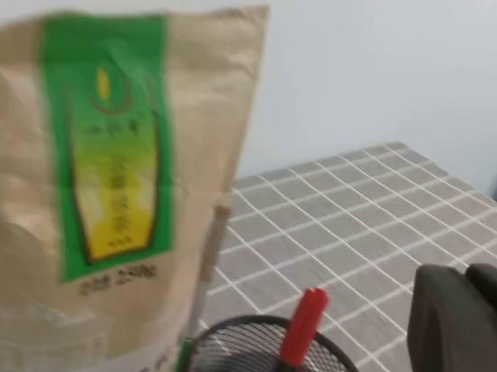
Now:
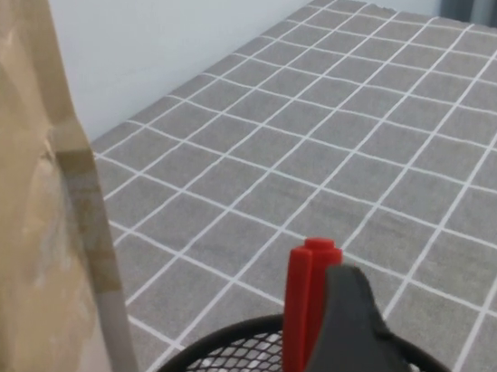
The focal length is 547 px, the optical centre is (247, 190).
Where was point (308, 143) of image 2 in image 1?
[342, 245]
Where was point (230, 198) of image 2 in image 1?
[276, 261]
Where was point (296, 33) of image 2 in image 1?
[366, 163]
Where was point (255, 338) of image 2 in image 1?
[272, 326]
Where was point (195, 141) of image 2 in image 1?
[266, 215]
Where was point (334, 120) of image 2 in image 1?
[367, 237]
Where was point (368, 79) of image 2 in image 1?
[405, 217]
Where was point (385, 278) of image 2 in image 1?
[357, 350]
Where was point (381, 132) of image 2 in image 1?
[397, 258]
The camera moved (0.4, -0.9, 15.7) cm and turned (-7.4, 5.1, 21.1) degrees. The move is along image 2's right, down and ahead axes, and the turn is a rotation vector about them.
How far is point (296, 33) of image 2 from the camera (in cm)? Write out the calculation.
Match in image 1: (366, 163)
Lens distortion: small
Without the rotation = (366, 163) rotated by (7.4, -5.1, -21.1) degrees = (288, 61)
Shift in y = 61 - 33 = 28 px
Pixels from centre = 61 - 190 = -129 px
Depth = (focal length × move down - pixels from centre × move ahead) / shift = (547 × (-0.9) - (-129) × 15.7) / 28 = (-492.3 - (-2025.3)) / 28 = 1533 / 28 = 54.8 cm
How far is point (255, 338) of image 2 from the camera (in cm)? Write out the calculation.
Match in image 1: (272, 326)
Lens distortion: small
Without the rotation = (272, 326) rotated by (7.4, -5.1, -21.1) degrees = (258, 245)
Shift in y = 245 - 338 = -93 px
Pixels from centre = 245 - 190 = 55 px
Depth = (focal length × move down - pixels from centre × move ahead) / shift = (547 × (-0.9) - 55 × 15.7) / (-93) = (-492.3 - 863.5) / (-93) = -1355.8 / (-93) = 14.6 cm
